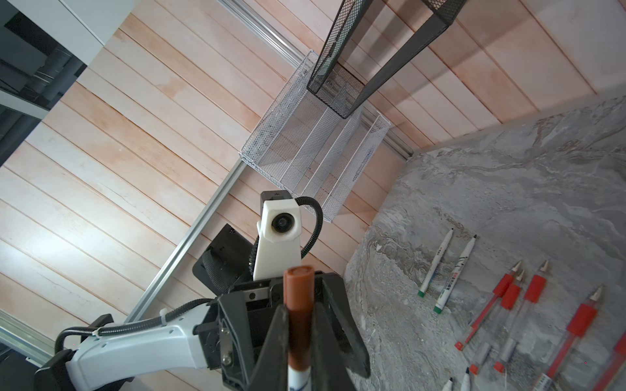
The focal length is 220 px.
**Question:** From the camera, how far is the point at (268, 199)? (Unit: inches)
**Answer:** roughly 7.7in

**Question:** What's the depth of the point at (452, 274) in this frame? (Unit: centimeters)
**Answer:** roughly 35.0cm

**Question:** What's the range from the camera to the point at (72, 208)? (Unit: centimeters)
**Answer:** roughly 60.1cm

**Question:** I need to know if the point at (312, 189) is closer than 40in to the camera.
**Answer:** yes

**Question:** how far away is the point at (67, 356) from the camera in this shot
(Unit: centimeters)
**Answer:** roughly 27.9cm

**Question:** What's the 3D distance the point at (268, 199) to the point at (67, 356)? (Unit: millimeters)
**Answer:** roughly 342mm

